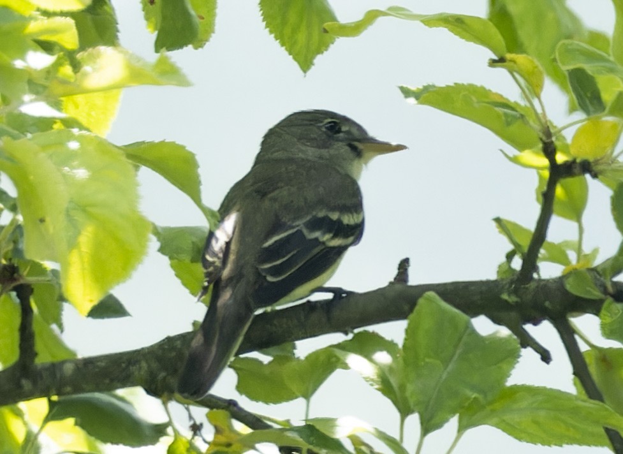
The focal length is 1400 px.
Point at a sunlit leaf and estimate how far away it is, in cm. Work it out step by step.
Position in the image: (481, 111)
Opposite edges: (400, 87), (538, 136)
Span in the image = √((538 − 400)² + (136 − 87)²) = 146 px
Physical span ≈ 5.3 cm
Depth = focal length × physical span / span in the image = 1400 × 5.3 / 146 = 50.8 cm
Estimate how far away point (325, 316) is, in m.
0.623
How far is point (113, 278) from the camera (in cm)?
40.1
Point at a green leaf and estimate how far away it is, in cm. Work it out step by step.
Position in the image: (433, 20)
Opposite edges: (324, 24), (499, 33)
Span in the image = √((499 − 324)² + (33 − 24)²) = 175 px
Physical span ≈ 6.0 cm
Depth = focal length × physical span / span in the image = 1400 × 6.0 / 175 = 48.0 cm
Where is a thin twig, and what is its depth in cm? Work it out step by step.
Position in the image: (542, 215)
Opposite edges: (527, 282), (550, 132)
Span in the image = √((550 − 527)² + (282 − 132)²) = 152 px
Physical span ≈ 5.8 cm
Depth = focal length × physical span / span in the image = 1400 × 5.8 / 152 = 53.4 cm
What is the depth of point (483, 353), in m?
0.477
